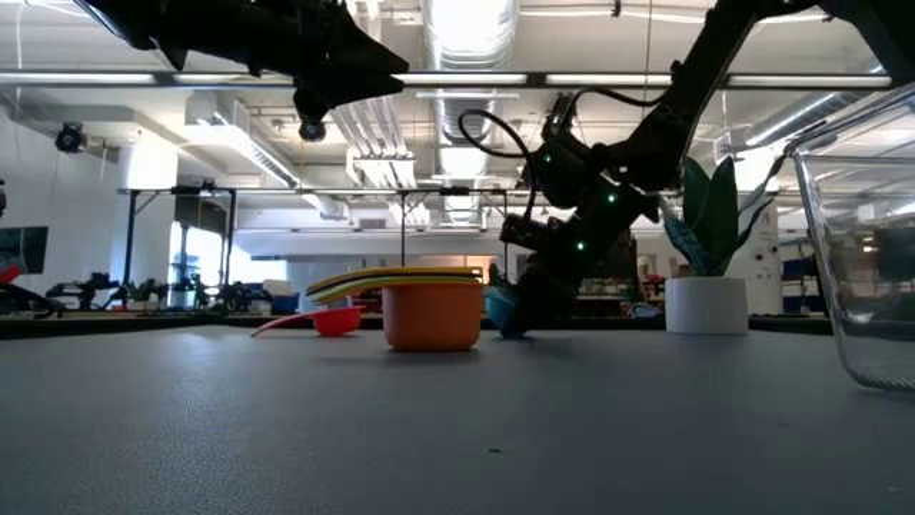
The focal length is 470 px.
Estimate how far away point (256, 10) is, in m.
0.415
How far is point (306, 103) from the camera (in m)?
0.495
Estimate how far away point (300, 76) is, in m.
0.444
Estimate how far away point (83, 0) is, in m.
0.397
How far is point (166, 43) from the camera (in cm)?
40.4
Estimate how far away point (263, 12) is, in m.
0.417
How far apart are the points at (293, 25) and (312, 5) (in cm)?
3.3
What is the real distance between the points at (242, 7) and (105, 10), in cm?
10.8
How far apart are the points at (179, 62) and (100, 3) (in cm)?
6.6
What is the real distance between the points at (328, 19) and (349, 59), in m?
0.036
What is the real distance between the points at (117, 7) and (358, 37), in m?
0.198
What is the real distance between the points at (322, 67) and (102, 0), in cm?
18.1
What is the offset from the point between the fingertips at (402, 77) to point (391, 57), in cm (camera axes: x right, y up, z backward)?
-0.8, 1.0, 2.4
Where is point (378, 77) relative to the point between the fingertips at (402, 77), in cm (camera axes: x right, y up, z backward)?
-2.6, 0.4, -1.0
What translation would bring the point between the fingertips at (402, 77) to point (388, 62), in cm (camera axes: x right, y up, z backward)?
-1.1, 0.5, 2.6
